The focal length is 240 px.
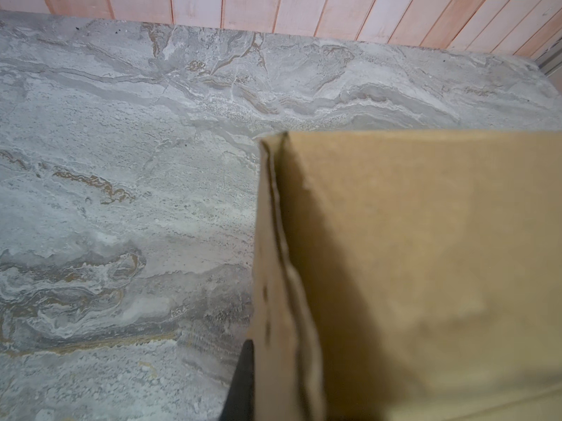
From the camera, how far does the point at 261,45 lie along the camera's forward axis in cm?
33.6

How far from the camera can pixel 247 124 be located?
0.901 ft

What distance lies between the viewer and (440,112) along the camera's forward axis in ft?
1.28

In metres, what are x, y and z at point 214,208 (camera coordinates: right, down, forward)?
(-0.065, -0.001, 0.223)

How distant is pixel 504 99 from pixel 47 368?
697mm

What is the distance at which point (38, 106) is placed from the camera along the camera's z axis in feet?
0.69

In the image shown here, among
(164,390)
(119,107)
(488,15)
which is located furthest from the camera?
(488,15)

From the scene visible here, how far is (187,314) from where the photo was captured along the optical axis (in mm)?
181

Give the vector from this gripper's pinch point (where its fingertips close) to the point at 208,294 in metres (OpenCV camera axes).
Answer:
(-0.052, 0.013, 0.100)

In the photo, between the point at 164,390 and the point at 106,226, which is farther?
the point at 106,226

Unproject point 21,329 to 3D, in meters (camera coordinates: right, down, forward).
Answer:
(-0.182, 0.078, 0.147)

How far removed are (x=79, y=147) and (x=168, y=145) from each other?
7.9 cm

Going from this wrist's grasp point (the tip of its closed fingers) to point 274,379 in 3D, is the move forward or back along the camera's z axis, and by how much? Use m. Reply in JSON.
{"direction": "back", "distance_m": 0.021}

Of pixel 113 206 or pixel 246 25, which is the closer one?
pixel 113 206

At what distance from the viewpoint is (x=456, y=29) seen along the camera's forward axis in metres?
0.46

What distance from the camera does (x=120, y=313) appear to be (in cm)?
16.8

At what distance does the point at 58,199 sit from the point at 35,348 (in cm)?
10.8

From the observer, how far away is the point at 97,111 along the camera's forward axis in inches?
8.90

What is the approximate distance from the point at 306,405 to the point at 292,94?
310 mm

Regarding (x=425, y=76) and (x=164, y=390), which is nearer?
(x=164, y=390)

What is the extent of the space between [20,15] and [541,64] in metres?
0.91

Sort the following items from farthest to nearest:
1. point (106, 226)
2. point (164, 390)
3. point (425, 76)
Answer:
point (425, 76) → point (106, 226) → point (164, 390)

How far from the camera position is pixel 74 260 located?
0.564ft

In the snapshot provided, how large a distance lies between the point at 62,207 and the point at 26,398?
12.8cm

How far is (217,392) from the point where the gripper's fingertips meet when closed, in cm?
11.2

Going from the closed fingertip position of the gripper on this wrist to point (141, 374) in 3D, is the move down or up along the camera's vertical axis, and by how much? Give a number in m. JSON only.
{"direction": "down", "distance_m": 0.057}

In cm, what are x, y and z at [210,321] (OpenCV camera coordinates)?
(-5.8, 8.5, 18.5)
